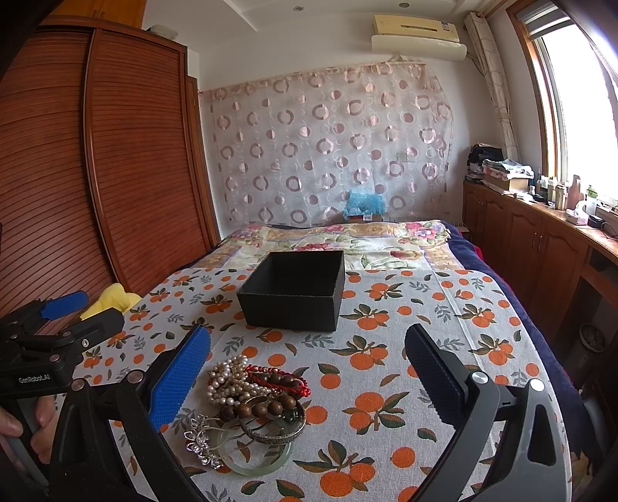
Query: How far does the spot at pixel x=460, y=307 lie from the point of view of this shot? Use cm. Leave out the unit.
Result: 29.0
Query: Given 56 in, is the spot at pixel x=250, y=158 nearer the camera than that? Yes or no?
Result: No.
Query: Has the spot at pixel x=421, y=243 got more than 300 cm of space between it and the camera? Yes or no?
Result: No.
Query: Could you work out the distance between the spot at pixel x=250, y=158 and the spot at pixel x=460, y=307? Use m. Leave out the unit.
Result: 2.198
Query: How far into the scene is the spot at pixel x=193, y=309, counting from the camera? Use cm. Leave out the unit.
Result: 37.6
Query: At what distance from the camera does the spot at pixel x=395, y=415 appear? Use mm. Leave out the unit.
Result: 176
